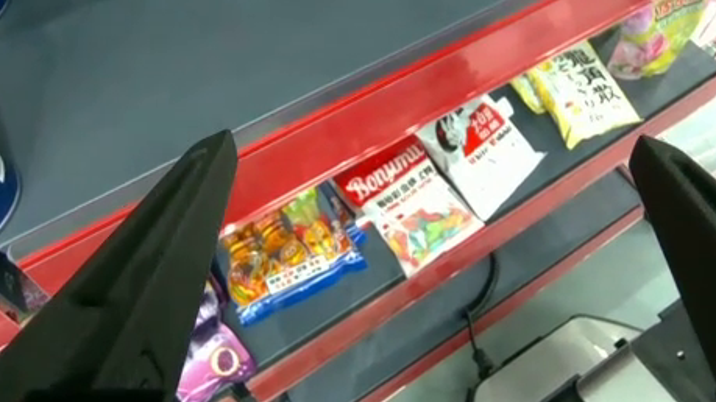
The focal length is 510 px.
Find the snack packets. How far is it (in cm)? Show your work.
Location: (415, 197)
Edges: (376, 226), (440, 176)
Size in the image = √((440 - 376)² + (226 - 176)²) = 81 px
Actual size ≈ 10.9 cm
Depth = focal length · actual size / size in the image = 510 · 10.9 / 81 = 68.6 cm
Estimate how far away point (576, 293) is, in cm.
117.0
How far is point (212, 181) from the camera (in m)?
0.11
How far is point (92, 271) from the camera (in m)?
0.08
